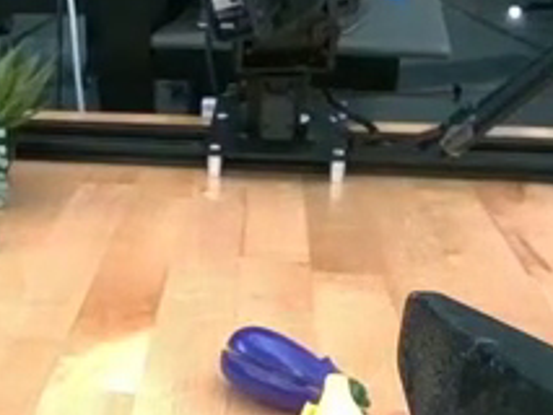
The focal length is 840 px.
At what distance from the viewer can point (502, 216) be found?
68.4 centimetres

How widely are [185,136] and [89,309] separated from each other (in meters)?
0.32

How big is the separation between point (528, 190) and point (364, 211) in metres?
0.15

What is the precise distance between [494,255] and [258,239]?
16.0 cm

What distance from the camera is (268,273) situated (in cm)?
56.0

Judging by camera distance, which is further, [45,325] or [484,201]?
[484,201]

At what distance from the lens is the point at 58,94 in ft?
3.46

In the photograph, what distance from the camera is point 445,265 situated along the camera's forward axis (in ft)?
1.95

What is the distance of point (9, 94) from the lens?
0.64m

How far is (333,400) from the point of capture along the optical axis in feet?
1.18

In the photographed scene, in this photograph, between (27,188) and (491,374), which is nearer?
(491,374)

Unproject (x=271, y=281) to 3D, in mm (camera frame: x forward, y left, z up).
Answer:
(552, 6, -47)

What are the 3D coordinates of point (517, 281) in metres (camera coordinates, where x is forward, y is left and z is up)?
(0.579, -0.150, -0.047)

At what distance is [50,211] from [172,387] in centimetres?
26.0

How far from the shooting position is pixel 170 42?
1.01 metres

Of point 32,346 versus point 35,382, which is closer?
point 35,382

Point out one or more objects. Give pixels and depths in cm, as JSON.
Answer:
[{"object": "eggplant", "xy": [279, 369], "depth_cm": 40.8}]

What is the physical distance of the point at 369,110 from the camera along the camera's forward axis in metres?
0.99
